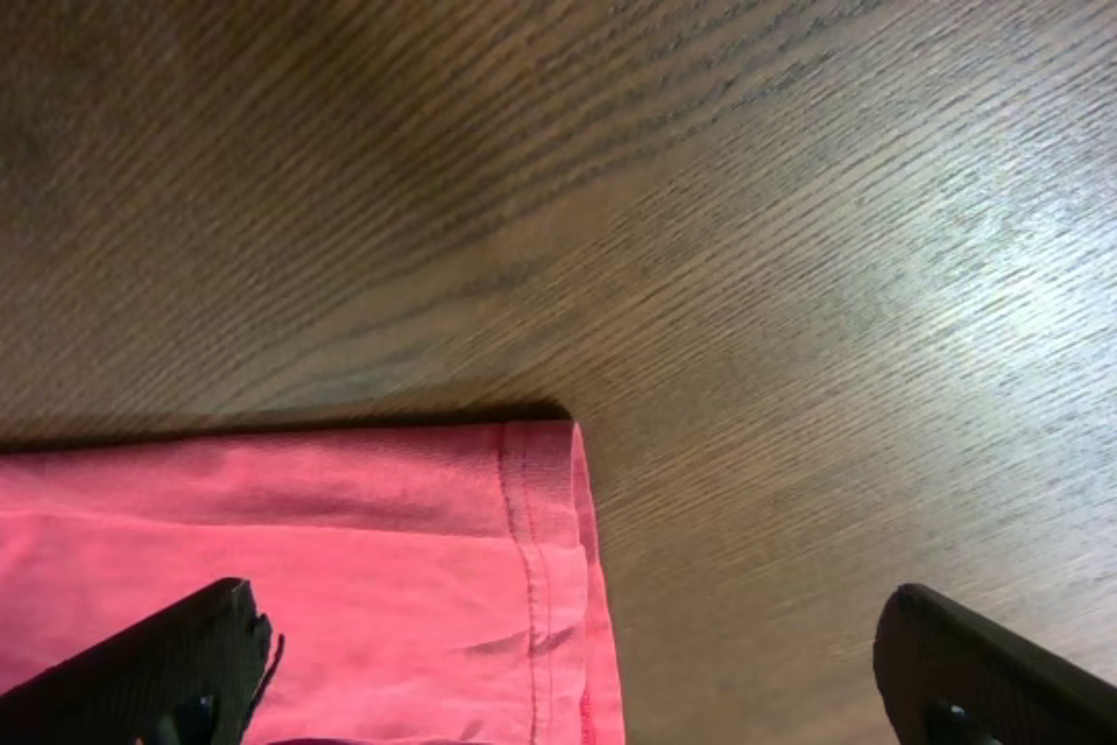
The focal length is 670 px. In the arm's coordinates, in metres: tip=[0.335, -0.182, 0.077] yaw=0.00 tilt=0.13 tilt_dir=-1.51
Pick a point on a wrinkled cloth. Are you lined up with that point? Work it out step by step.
Wrinkled cloth: pixel (406, 537)
Spot straight below the gripper: (568, 328)
Error right in the image ≈ -0.048 m
Error up in the image ≈ -0.070 m
Image right, in the arm's axes = (cos(yaw), sin(yaw)) = (cos(0.00), sin(0.00)) = (1.000, 0.000)
Image up, in the arm's axes = (-sin(yaw), cos(yaw)) = (0.000, 1.000)
Move = error right × image right + error up × image up = -0.048 × (1.000, 0.000) + (-0.070) × (0.000, 1.000) = (-0.048, -0.070) m
New position = tip + move = (0.335, -0.182) + (-0.048, -0.070) = (0.287, -0.252) m
Distance to move = √((-0.048)² + (-0.070)²) = 0.085 m
Lined up (within 0.02 m)? 0.085 ≥ 0.02, so no
